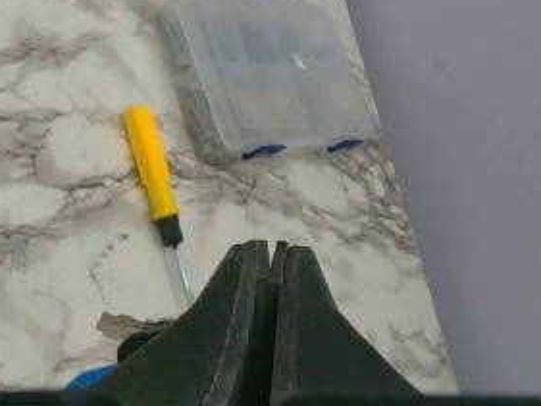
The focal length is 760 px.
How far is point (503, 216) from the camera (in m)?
0.751
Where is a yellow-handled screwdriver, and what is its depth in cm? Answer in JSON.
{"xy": [141, 126], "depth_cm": 51.0}
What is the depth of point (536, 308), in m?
0.722
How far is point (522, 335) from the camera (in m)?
0.727
